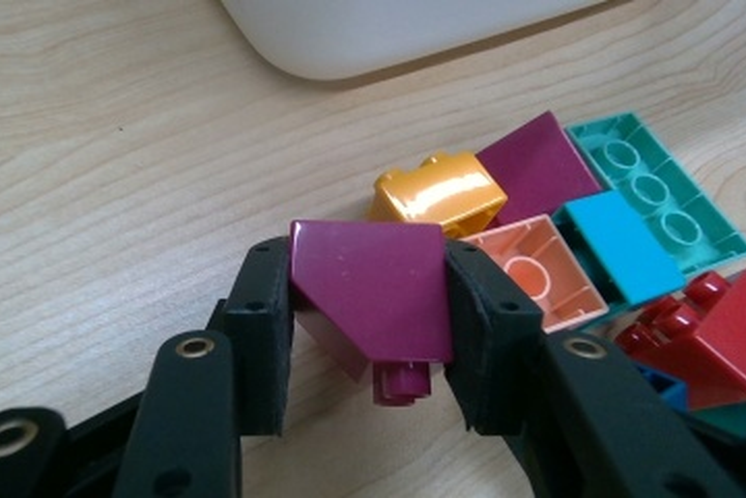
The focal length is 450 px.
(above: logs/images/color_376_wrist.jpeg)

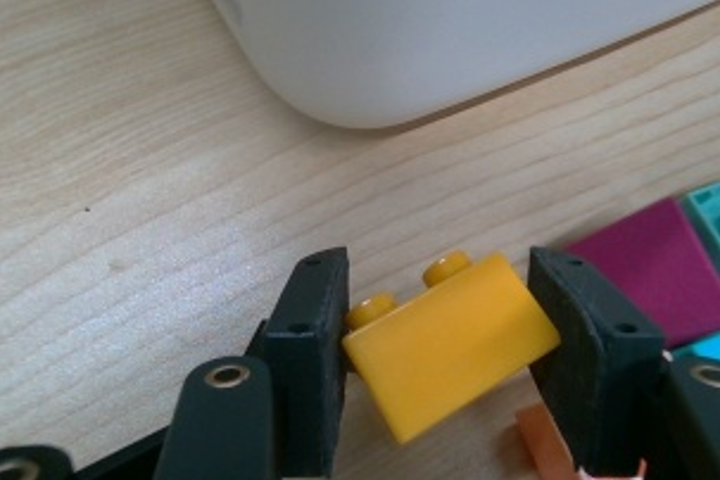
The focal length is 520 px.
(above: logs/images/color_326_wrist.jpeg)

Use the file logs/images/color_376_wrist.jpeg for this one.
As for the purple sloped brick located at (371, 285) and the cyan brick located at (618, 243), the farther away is the cyan brick.
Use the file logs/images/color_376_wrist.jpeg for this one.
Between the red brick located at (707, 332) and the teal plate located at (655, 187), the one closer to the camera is the red brick.
